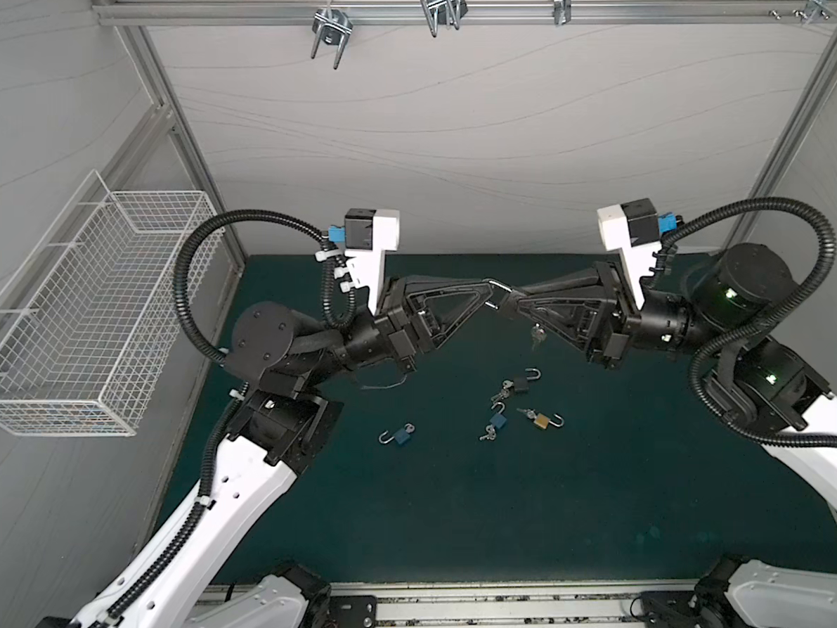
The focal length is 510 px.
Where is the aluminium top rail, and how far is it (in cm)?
(105, 8), 78.2 cm
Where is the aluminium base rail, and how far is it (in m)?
(410, 617), 0.765 m
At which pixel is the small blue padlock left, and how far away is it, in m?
(385, 437), 0.939 m
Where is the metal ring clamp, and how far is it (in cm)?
(560, 4), 79.4 cm
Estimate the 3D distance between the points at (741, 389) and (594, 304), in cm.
14.5
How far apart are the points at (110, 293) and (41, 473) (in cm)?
25.2
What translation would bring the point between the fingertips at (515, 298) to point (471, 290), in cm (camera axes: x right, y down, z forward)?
-4.2, -0.7, -1.4
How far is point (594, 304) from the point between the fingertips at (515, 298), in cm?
7.5
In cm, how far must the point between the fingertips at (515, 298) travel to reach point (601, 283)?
8.2
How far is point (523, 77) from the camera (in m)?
0.92
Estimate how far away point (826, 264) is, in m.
0.35
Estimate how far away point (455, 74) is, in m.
0.93
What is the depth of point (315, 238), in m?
0.47
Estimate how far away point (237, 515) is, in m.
0.43
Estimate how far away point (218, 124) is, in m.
1.00
